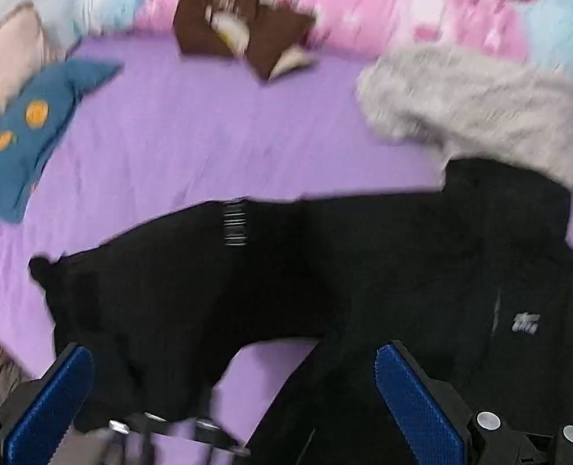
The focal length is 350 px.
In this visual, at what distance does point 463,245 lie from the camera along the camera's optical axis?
20.90 inches

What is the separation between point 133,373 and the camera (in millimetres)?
187

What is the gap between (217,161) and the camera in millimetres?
759

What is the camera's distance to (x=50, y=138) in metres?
0.918

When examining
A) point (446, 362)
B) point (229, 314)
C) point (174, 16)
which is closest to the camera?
point (229, 314)

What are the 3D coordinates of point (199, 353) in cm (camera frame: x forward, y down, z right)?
(20.4, 7.4, -5.2)

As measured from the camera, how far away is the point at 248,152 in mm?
754

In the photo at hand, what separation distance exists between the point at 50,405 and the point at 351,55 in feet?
3.104

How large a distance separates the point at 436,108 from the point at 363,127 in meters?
0.174

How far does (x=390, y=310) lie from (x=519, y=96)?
444 mm

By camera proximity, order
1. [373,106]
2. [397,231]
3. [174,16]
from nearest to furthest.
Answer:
[397,231] → [373,106] → [174,16]

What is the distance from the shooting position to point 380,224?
0.597m

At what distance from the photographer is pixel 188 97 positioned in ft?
2.887

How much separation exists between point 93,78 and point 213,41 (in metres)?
0.444

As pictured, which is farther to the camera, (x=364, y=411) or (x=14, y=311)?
(x=14, y=311)

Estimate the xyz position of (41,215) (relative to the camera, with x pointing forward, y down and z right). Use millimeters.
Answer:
(795, -55, -654)

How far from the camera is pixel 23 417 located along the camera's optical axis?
0.192 ft

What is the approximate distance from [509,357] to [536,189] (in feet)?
0.855

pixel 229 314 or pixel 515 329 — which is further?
pixel 515 329

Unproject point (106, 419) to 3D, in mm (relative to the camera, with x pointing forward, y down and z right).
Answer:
(190, 125, -116)

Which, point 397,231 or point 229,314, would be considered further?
point 397,231

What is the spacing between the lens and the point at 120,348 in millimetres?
184

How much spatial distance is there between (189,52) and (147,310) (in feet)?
3.238
